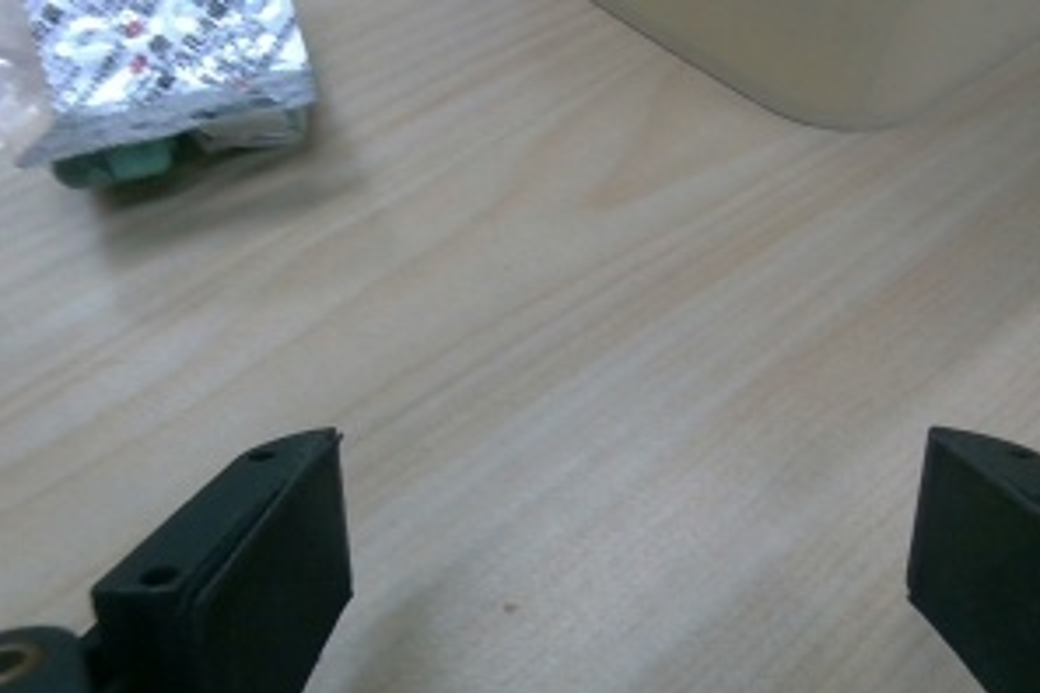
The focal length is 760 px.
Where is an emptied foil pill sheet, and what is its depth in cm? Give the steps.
Location: (159, 64)
Edges: (50, 84), (313, 84)
Span in the image = 313 − 50 = 263 px
Physical span ≈ 6.0 cm
Distance = focal length × physical span / span in the image = 760 × 6.0 / 263 = 17.3 cm
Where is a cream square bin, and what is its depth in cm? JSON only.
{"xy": [845, 61], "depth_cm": 16.3}
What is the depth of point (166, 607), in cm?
6.1
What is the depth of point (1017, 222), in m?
0.16
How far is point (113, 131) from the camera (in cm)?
14.9
